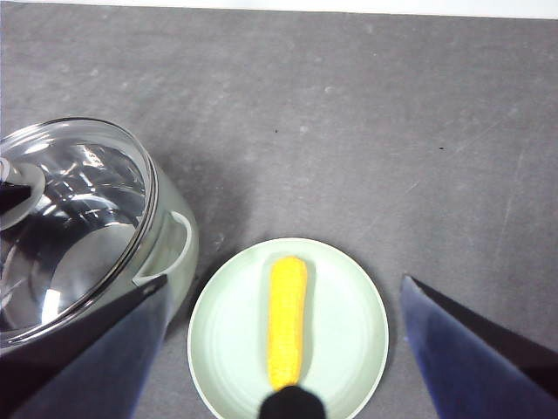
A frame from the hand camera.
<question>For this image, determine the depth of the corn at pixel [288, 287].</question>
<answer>397 mm.</answer>
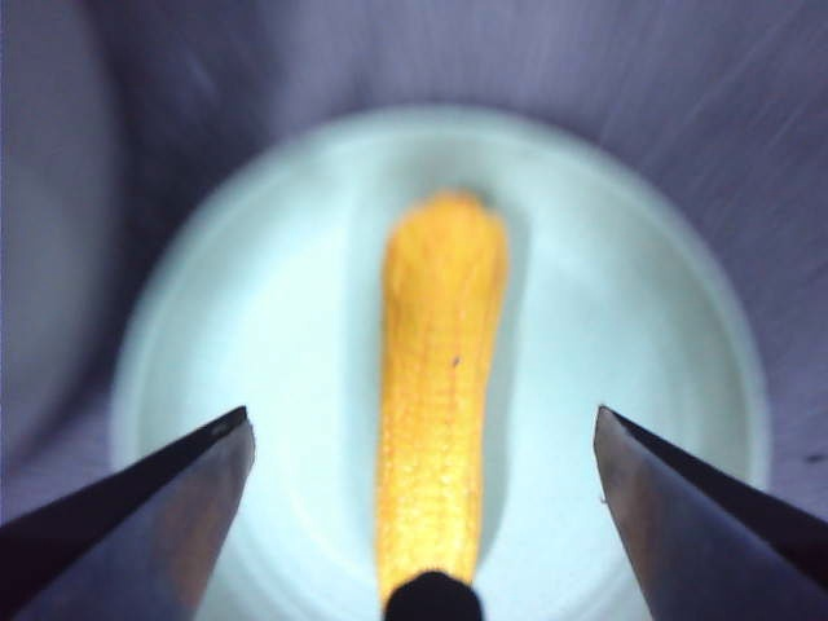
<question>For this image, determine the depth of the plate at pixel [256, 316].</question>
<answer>205 mm.</answer>
